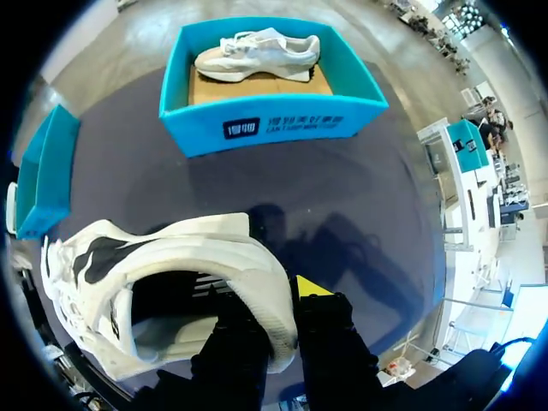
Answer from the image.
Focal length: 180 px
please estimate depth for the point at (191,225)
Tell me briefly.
Around 5.2 inches.

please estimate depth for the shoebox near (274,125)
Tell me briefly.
Around 10.6 inches.

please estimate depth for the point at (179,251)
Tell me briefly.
Around 3.0 inches.

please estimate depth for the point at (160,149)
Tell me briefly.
Around 11.2 inches.

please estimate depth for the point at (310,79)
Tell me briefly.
Around 14.7 inches.

